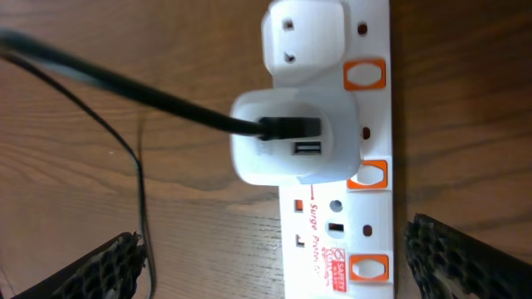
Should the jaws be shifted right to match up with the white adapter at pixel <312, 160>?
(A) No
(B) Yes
B
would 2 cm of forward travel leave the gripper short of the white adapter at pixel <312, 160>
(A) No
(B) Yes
B
